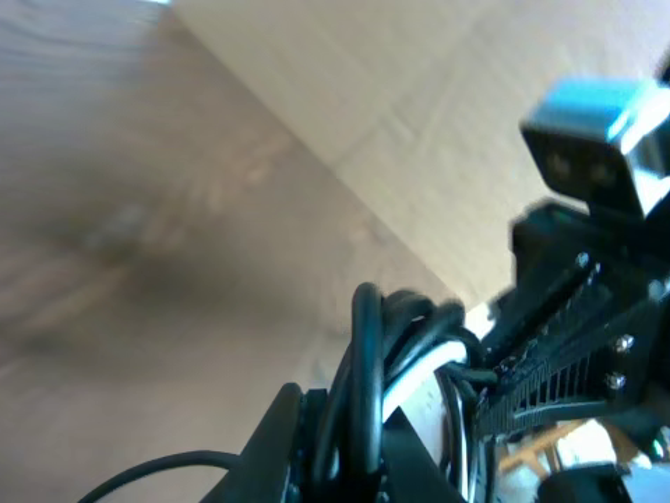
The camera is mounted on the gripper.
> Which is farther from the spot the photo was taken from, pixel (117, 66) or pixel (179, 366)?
pixel (117, 66)
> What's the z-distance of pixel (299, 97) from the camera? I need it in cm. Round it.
82 cm
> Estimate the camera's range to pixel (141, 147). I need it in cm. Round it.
50 cm
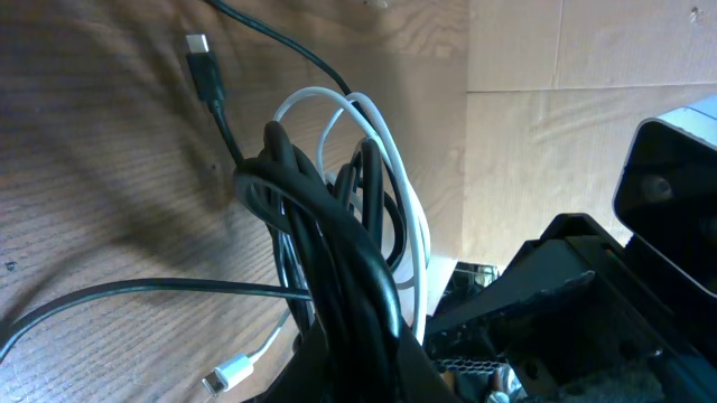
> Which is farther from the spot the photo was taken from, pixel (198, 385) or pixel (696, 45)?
pixel (696, 45)
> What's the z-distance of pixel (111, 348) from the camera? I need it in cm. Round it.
14 cm
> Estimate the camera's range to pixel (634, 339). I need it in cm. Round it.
12 cm
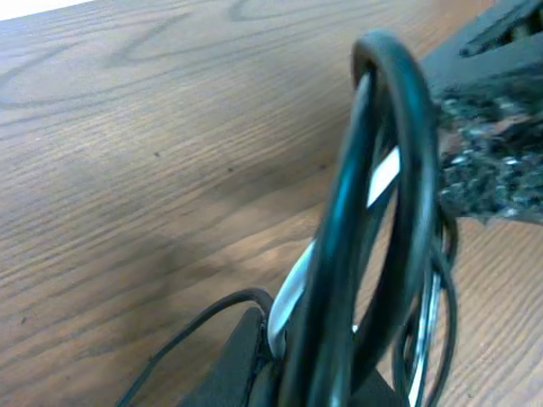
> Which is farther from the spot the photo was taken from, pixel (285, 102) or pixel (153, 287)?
pixel (285, 102)
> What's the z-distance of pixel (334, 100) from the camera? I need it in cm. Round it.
34 cm
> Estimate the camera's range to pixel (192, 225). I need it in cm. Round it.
25 cm
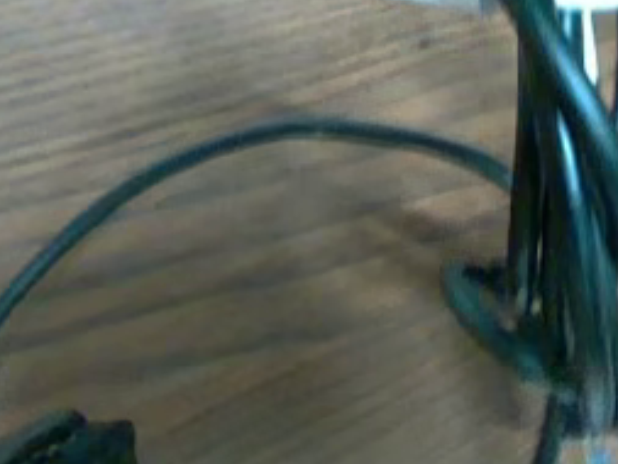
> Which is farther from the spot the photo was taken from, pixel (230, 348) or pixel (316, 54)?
pixel (316, 54)
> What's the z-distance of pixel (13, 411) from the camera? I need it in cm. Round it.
22 cm
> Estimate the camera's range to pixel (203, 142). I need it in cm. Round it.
25 cm
